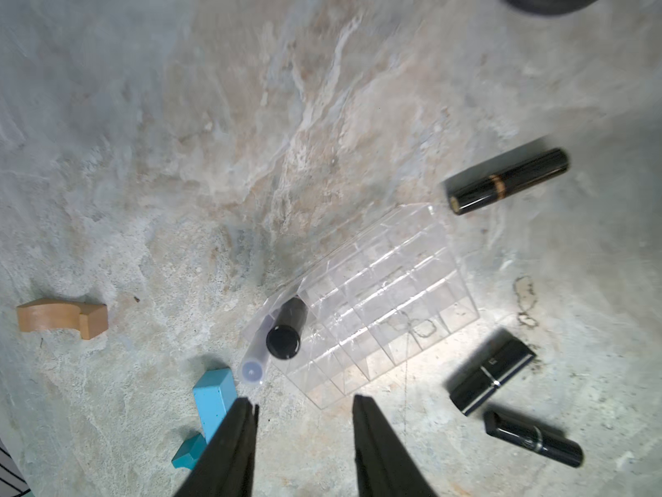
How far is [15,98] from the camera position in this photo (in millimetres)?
233

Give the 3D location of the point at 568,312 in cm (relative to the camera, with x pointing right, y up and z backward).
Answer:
(20.0, -5.1, -25.8)

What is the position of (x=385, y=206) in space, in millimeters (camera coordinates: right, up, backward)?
(46, 33, -247)

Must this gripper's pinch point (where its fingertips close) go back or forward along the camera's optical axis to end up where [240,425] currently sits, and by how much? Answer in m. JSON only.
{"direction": "back", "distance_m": 0.019}

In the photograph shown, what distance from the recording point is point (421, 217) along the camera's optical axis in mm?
248

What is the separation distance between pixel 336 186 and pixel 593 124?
0.651 ft

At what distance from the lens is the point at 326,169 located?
0.795 ft

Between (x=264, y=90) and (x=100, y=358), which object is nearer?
(x=264, y=90)

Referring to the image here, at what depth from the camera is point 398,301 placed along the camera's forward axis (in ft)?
0.850

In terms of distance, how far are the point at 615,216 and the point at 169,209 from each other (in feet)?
1.234

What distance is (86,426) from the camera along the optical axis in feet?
0.930

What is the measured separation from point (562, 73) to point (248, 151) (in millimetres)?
250

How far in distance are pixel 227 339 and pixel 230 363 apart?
23 mm

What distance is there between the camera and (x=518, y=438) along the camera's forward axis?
0.256 meters

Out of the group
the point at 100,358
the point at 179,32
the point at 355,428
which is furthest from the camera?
the point at 100,358

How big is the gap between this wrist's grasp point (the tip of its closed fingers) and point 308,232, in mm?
170

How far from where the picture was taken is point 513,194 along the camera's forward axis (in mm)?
233

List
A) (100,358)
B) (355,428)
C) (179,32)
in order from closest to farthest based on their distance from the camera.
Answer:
1. (355,428)
2. (179,32)
3. (100,358)

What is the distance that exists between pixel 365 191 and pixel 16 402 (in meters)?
0.445

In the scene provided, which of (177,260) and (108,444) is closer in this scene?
(177,260)

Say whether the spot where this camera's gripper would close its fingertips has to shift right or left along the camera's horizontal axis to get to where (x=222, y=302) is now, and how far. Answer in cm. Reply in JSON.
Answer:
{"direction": "left", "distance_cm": 9.7}

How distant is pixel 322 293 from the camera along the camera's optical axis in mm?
258

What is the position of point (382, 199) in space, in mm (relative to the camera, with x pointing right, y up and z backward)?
(42, 39, -246)

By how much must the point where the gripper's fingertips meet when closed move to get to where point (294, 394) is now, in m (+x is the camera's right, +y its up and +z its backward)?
(-0.028, -0.085, -0.180)

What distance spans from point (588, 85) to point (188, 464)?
0.460 meters

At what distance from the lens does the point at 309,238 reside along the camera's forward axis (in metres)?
0.252

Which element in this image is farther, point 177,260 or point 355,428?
point 177,260
